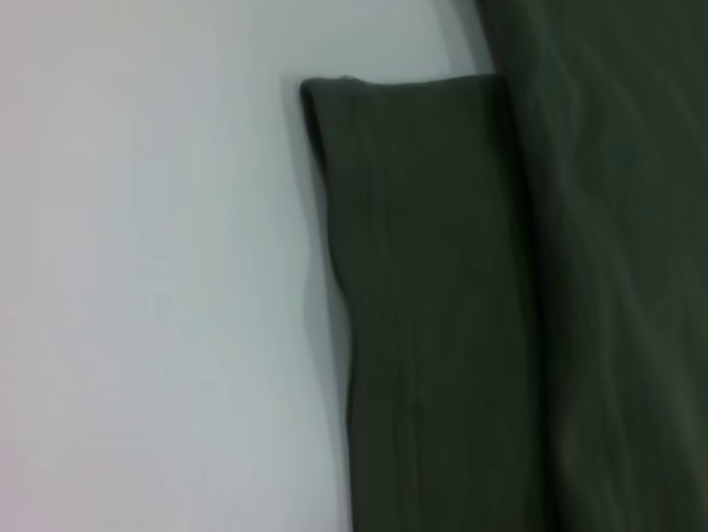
Based on this photo, what's the distance between the surface at column 77, row 145 and the surface at column 366, row 361? 8.8 cm
Does the surface at column 364, row 350 or the surface at column 535, row 134 sit farther from the camera? the surface at column 535, row 134
what is distance of the surface at column 405, row 237 to the camera 23.6 cm
How far away from the viewer does the surface at column 77, row 145 sit? 19.7 cm
depth of the surface at column 120, row 301 18.8 cm
Find the real distance, not the image one, between the surface at column 435, row 235 and the surface at column 535, row 134. 6.0 cm
Along the viewing direction, how far away is the surface at column 435, row 235? 24.1 cm
Estimate the distance that separates the surface at column 405, row 237 and the surface at column 120, row 301. 8.4 cm
